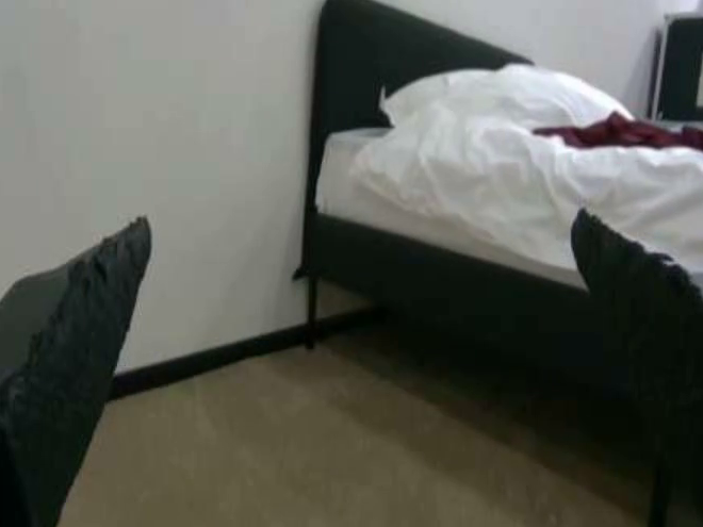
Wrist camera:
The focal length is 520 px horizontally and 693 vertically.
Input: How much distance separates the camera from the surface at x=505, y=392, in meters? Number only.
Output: 1.485
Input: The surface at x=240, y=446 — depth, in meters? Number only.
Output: 1.122
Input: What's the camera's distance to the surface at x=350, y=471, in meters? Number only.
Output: 1.092
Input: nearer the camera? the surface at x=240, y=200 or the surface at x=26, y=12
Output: surface at x=26, y=12
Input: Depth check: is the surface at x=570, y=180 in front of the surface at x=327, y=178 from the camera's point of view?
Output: Yes.
